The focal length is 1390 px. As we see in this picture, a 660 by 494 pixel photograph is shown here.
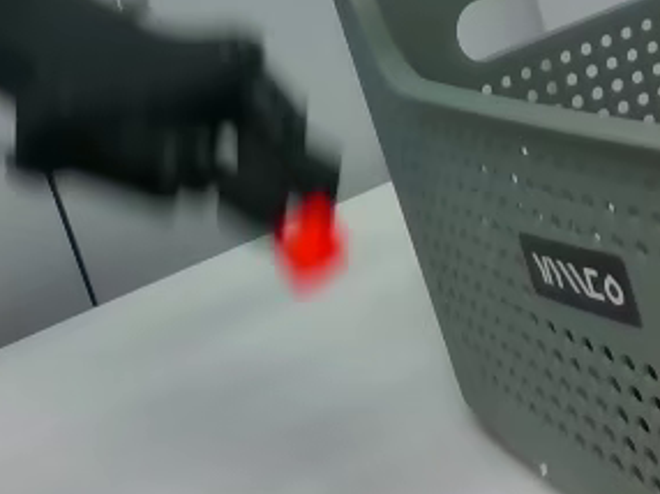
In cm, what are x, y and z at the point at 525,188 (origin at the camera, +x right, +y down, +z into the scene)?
(5.9, -1.8, 42.8)

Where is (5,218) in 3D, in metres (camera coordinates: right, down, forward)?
(-0.201, -0.017, 0.858)

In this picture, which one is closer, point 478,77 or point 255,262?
point 478,77

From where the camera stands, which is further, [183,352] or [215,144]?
[183,352]

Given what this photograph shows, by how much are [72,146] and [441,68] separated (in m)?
0.191

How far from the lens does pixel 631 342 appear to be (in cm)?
41.1

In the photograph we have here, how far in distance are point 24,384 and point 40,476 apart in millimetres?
122

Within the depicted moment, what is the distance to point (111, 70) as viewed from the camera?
442 millimetres

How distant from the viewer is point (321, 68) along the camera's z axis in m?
0.917

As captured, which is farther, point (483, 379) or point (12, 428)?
point (12, 428)

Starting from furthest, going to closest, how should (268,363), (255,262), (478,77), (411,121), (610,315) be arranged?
(255,262) > (268,363) > (478,77) > (411,121) > (610,315)

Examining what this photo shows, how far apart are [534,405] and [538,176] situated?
4.29 inches

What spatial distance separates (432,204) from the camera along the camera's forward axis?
19.90 inches

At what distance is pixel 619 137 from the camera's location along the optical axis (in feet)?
1.178

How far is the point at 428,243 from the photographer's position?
530 millimetres

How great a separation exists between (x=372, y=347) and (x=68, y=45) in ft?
0.929

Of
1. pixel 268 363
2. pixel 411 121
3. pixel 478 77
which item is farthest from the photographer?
pixel 268 363

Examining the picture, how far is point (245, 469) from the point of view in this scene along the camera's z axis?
60.5 centimetres

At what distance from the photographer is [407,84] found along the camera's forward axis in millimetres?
469

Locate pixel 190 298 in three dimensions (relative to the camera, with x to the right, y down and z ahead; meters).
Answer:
(-0.082, 0.031, 0.821)

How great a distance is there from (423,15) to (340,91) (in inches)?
14.16

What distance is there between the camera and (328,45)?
2.998 feet

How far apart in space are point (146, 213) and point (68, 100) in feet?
1.526
